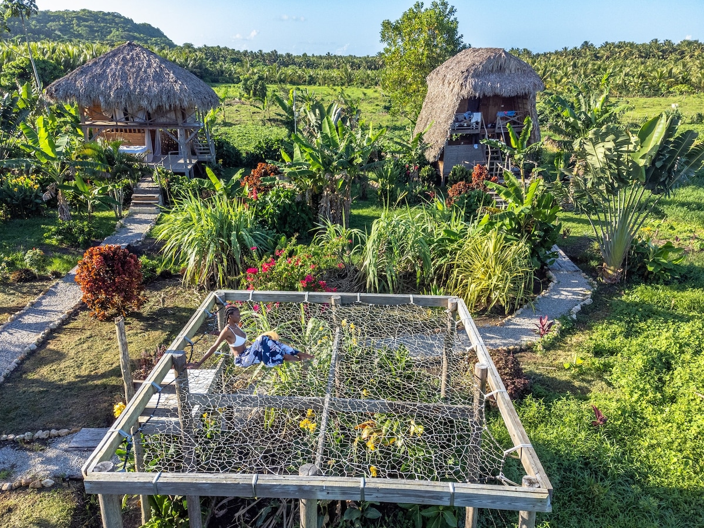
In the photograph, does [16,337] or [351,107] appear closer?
[16,337]

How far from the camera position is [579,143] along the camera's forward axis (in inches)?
302

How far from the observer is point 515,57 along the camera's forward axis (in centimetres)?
1433

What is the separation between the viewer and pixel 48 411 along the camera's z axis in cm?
539

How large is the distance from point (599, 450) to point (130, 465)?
167 inches

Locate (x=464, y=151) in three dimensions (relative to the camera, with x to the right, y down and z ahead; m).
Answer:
(3.36, -3.36, 14.62)

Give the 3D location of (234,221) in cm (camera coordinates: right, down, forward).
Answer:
(-192, -70, 807)

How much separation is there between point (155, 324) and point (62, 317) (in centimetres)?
142

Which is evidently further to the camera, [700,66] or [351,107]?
[700,66]

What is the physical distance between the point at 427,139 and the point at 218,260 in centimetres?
895

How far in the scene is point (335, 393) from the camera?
13.6 feet

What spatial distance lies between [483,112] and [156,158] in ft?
33.5

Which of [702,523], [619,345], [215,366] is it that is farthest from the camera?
[619,345]

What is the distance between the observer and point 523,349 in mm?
6566

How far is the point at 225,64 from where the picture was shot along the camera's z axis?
41312 mm

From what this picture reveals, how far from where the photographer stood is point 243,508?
13.1 feet

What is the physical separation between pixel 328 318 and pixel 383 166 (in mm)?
7426

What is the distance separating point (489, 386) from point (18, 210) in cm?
1145

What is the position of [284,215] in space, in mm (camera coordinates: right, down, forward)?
(-1352, -986, 9883)

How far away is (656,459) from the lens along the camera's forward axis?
4707 mm

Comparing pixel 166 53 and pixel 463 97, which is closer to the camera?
pixel 463 97

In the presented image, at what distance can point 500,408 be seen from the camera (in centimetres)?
342

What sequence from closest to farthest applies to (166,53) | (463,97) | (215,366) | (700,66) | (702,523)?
(702,523), (215,366), (463,97), (700,66), (166,53)
